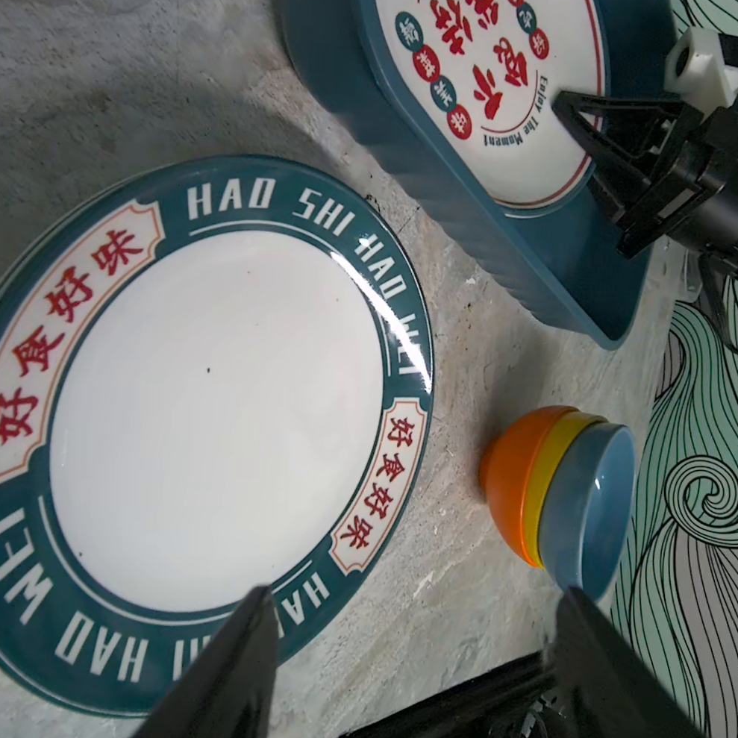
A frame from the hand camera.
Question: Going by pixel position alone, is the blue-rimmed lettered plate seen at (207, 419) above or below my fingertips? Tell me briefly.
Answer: In the picture, the blue-rimmed lettered plate seen at (207, 419) is above the fingertips.

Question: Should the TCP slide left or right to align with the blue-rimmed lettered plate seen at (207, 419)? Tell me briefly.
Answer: Left.

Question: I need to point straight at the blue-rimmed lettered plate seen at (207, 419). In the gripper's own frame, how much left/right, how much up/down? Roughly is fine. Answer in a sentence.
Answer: It's 0.08 metres left and 0.04 metres down.

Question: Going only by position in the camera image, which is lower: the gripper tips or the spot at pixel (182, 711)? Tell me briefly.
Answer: In the camera image, the spot at pixel (182, 711) appears lower than the gripper tips.

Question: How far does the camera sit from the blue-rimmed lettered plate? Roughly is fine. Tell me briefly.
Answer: Close to 0.21 metres.

